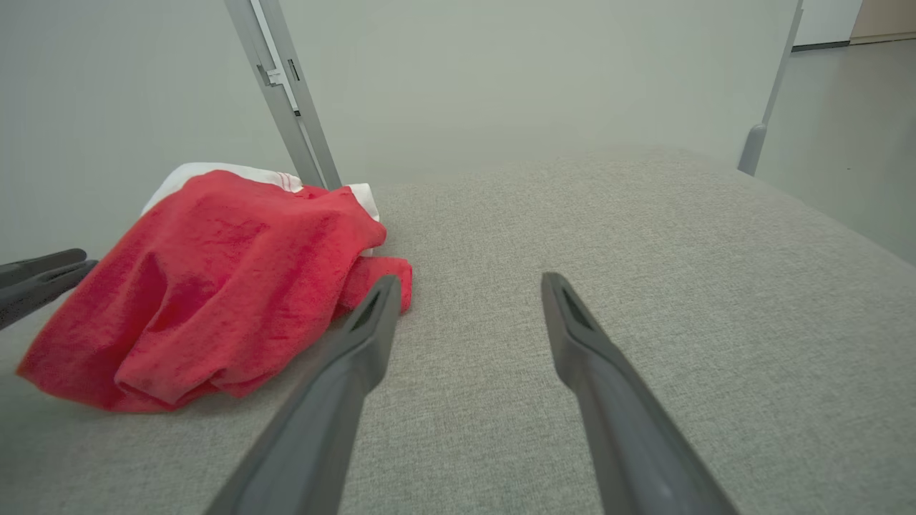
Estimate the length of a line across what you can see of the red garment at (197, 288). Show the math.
Real size ≈ 11.4 cm
Endpoints: (154, 206), (252, 391)
Apparent size = √((252 - 154)² + (391 - 206)²) = 209 px
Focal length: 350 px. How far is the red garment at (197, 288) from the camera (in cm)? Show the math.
Depth = focal length × real size / apparent size = 350 × 11.4 / 209 = 19.1 cm
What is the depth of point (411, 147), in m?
0.710
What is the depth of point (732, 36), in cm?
65.7
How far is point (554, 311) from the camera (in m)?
0.095
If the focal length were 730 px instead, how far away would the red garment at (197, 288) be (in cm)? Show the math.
Depth = focal length × real size / apparent size = 730 × 11.4 / 209 = 39.8 cm
